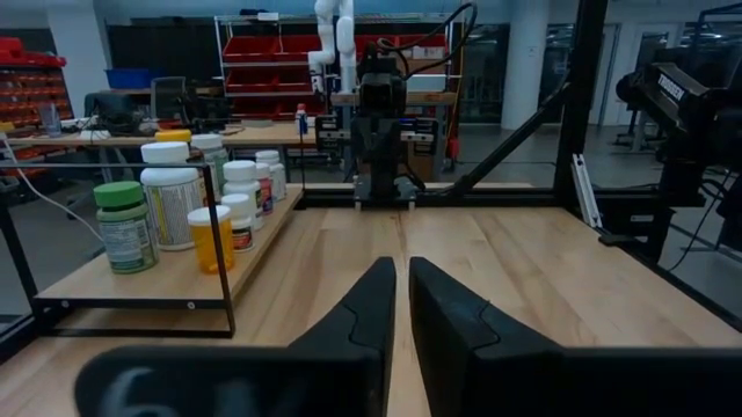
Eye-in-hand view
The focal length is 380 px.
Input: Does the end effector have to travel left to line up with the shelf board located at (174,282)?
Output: Yep.
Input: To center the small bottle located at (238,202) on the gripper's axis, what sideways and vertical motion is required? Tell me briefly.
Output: Move the gripper 6.9 inches left and 3.4 inches down.
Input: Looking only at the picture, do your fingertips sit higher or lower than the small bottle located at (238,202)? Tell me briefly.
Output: The fingertips are lower in the picture.
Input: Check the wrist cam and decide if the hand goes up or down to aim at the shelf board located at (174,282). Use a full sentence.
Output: In the wrist camera frame, the gripper points at the shelf board located at (174,282) by going down.
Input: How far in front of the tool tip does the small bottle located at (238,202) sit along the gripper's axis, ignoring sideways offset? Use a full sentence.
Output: Projected onto the approach axis, the distance from the fingertips to the small bottle located at (238,202) comes to 13.1 inches.
